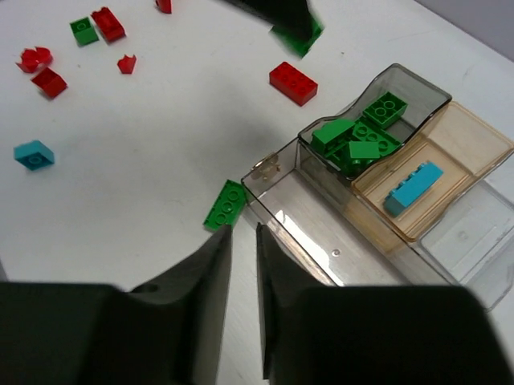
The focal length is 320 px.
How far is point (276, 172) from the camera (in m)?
0.365
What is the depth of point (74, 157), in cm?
42.3
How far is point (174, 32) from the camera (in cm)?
50.9
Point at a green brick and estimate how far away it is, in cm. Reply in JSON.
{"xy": [84, 32], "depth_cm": 49.4}
